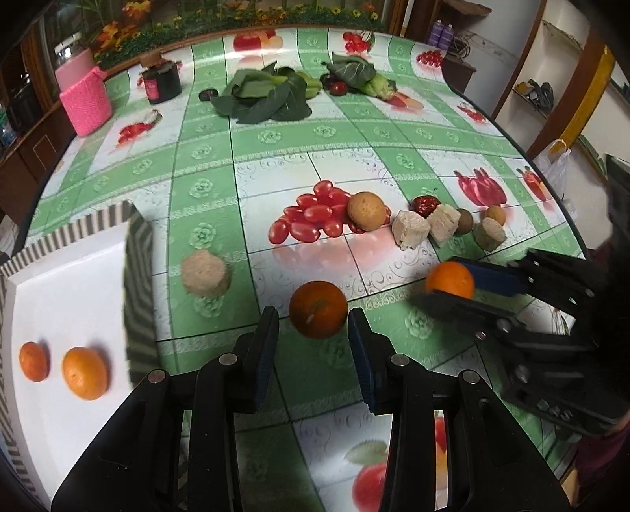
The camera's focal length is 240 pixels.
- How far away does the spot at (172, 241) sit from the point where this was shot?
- 0.156 m.
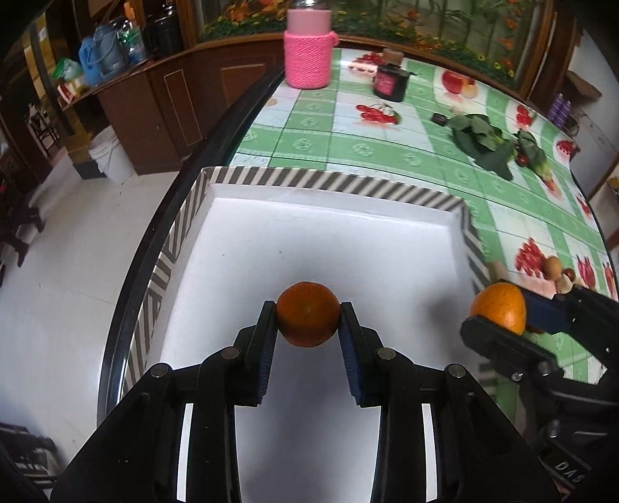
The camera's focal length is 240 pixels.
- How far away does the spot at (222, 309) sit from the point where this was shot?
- 0.156 m.
